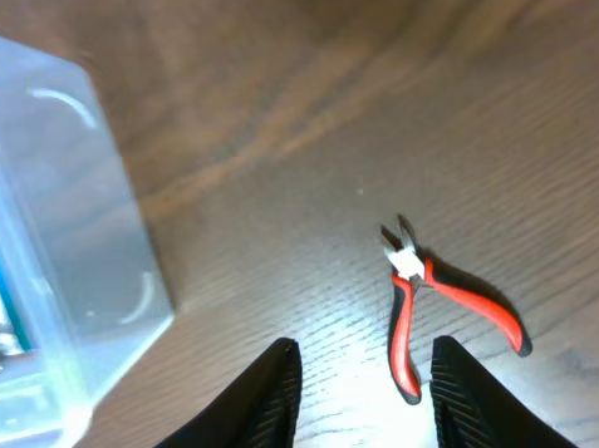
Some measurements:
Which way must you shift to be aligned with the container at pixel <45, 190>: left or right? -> left
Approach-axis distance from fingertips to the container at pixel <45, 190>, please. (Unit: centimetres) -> 15.6
